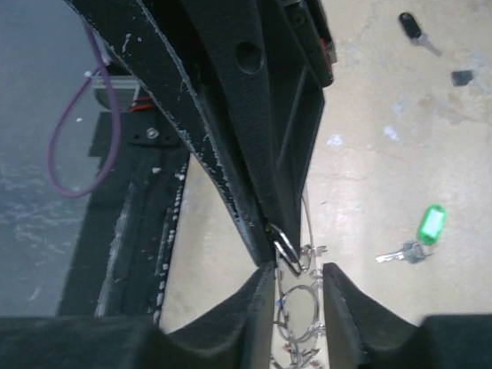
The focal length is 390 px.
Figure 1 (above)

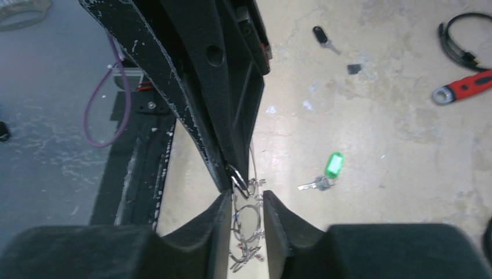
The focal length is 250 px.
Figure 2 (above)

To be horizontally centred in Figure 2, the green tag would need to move left.
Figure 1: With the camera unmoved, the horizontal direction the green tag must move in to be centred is left.
